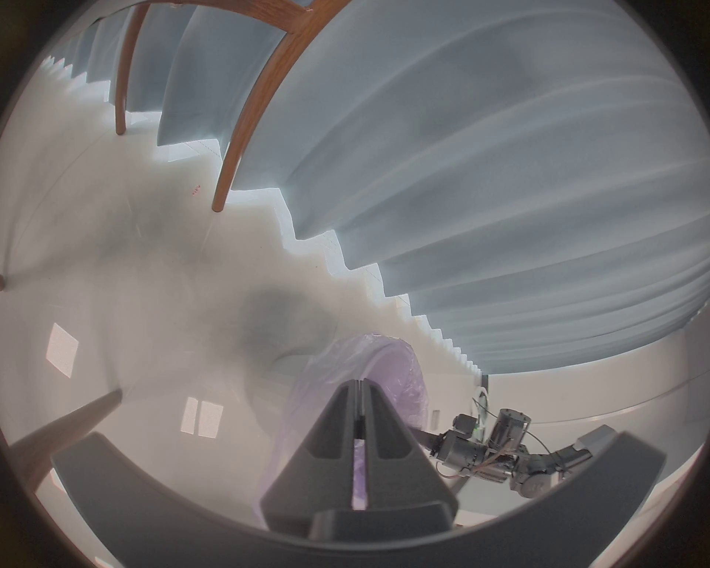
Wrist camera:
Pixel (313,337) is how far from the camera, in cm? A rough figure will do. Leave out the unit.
47
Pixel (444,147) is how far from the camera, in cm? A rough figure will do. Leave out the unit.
23
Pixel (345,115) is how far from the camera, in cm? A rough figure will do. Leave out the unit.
26
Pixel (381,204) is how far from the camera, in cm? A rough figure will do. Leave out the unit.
43
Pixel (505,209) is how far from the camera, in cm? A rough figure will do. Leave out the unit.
27
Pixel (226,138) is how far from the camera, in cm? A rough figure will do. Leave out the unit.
31
